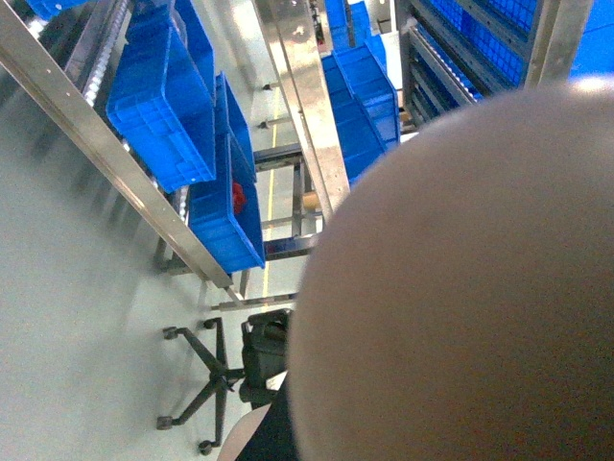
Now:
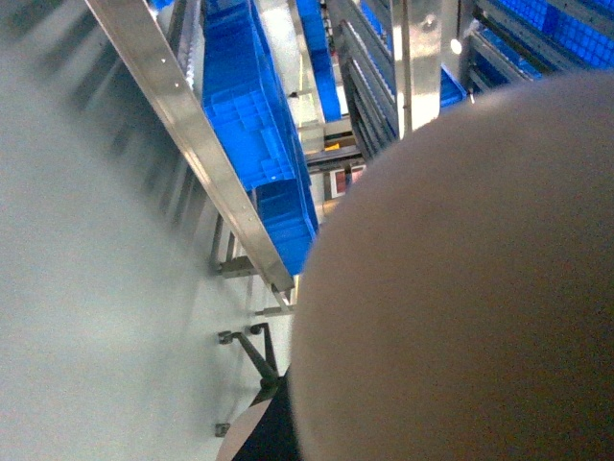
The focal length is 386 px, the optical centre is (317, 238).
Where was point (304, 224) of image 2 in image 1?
[230, 223]
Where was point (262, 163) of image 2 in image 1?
[177, 166]
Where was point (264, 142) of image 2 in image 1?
[177, 146]
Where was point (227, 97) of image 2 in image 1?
[134, 103]
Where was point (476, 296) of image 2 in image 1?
on the gripper
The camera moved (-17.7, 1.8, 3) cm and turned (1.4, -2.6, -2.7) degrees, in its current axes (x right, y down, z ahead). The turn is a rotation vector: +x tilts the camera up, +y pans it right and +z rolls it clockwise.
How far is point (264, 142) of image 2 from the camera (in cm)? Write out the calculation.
Same point in image 1: (177, 146)
Lens distortion: small
Without the rotation = (177, 146) rotated by (-1.4, 2.6, 2.7) degrees = (201, 151)
Parallax in x = 201 - 264 = -63 px
Pixels from centre = 201 - 317 = -116 px
Depth = (focal length · move right - pixels from centre · move ahead) / parallax = (386 · (-17.7) - (-116) · 3) / (-63) = (-6832.2 - (-348)) / (-63) = -6484.2 / (-63) = 102.9 cm
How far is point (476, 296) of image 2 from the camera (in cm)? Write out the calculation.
Same point in image 1: it moves with the camera, so can't triangulate
Depth by eye ≈ 5.9 cm
